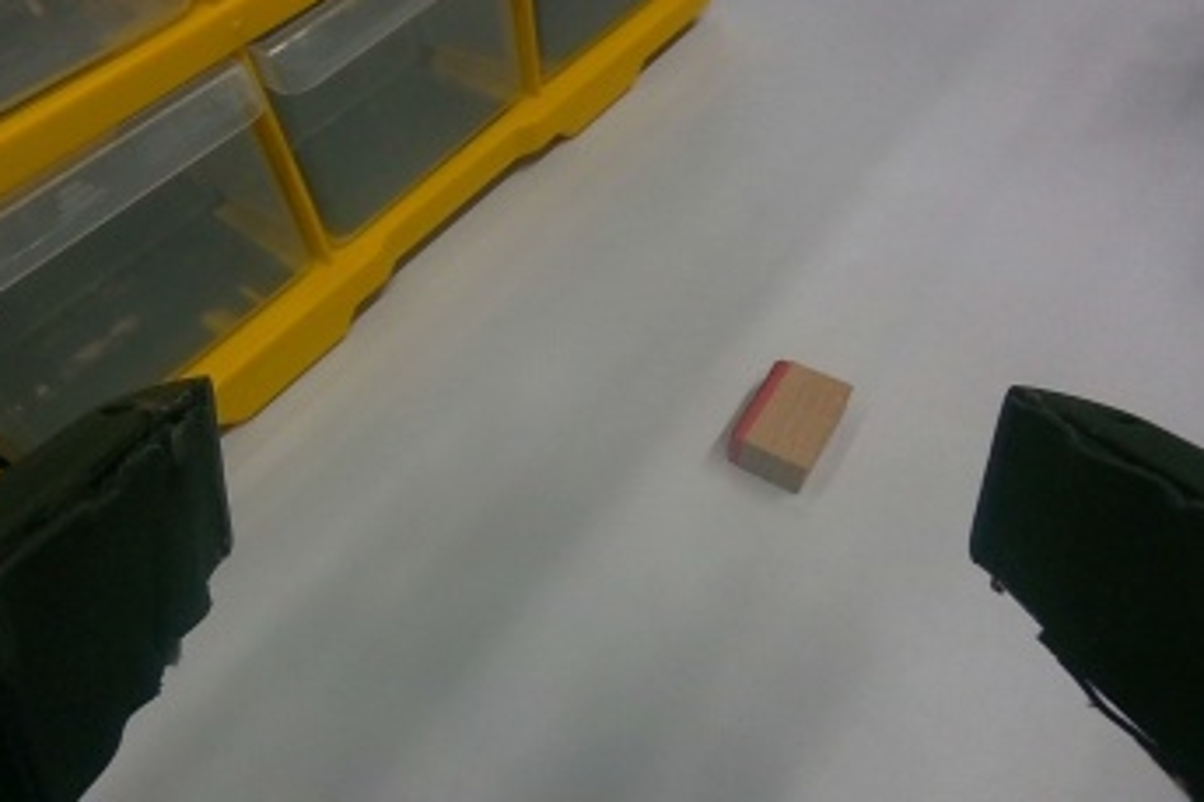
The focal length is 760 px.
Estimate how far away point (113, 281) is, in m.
0.21
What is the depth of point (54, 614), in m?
0.06
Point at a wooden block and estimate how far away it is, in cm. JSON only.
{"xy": [789, 422], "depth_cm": 22.8}
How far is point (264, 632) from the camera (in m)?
0.22
